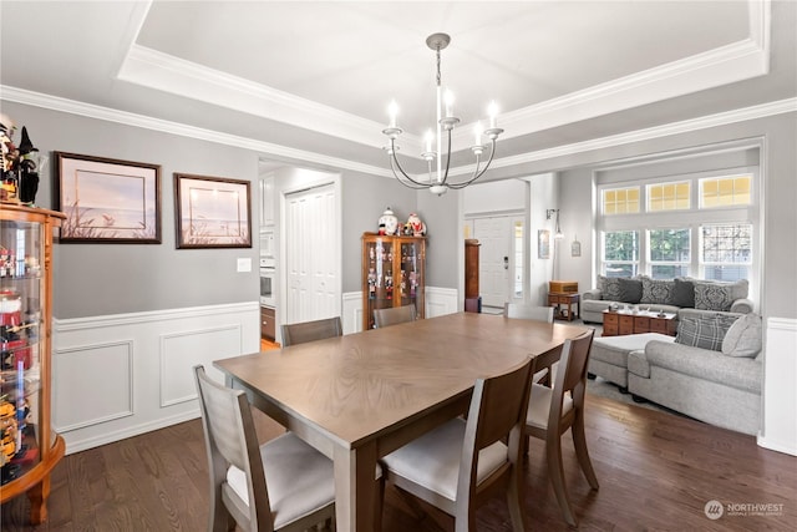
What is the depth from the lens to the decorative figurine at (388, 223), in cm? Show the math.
Edges: (388, 206), (388, 235)
True size across the line of sight ≈ 32.6 cm
Size in the image = 235 − 206 = 29 px
Focal length ≈ 380 px
Distance from the camera = focal length × true size ÷ size in the image = 380 × 32.6 ÷ 29 = 427.2 cm
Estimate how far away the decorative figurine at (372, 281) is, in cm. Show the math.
Edges: (372, 267), (372, 298)
True size across the line of sight ≈ 35.4 cm
Size in the image = 298 − 267 = 31 px
Distance from the camera = focal length × true size ÷ size in the image = 380 × 35.4 ÷ 31 = 433.9 cm
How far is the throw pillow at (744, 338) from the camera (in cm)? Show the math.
Edges: (742, 314), (742, 357)
True size across the line of sight ≈ 32.3 cm
Size in the image = 357 − 314 = 43 px
Distance from the camera = focal length × true size ÷ size in the image = 380 × 32.3 ÷ 43 = 285.4 cm
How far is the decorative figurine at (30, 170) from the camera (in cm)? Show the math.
Edges: (26, 127), (24, 203)
True size across the line of sight ≈ 37.2 cm
Size in the image = √((26 − 24)² + (203 − 127)²) = 76 px
Distance from the camera = focal length × true size ÷ size in the image = 380 × 37.2 ÷ 76 = 186.0 cm
